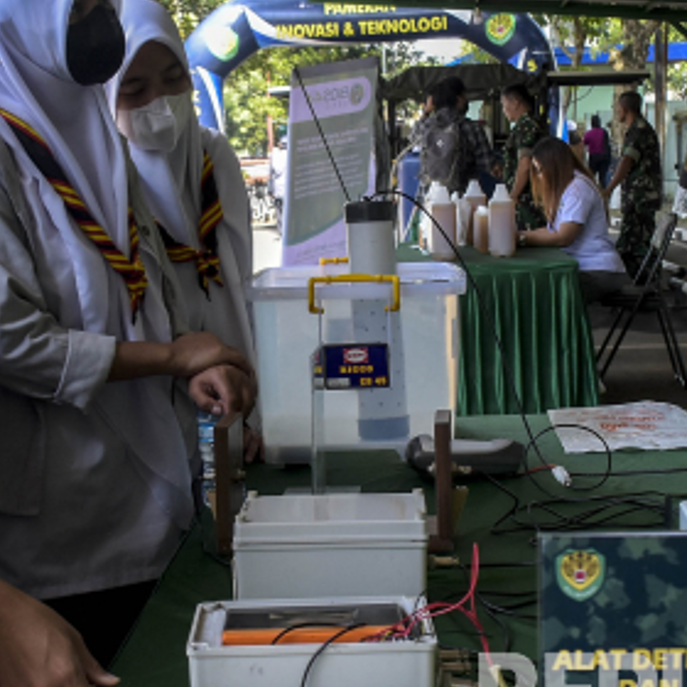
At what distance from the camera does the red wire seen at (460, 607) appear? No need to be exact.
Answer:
76 inches.
